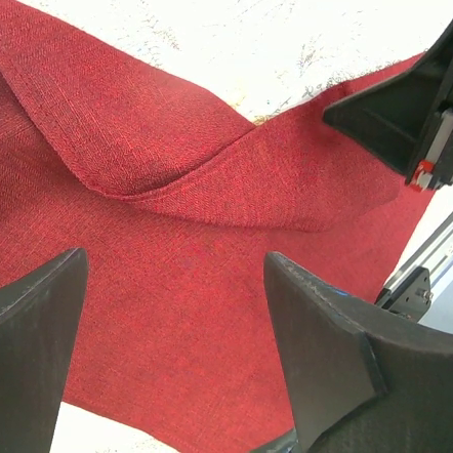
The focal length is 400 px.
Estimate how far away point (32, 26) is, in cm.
19.1
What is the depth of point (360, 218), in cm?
38.5
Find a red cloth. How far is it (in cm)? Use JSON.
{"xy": [19, 142], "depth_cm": 20.1}
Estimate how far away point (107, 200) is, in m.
0.235
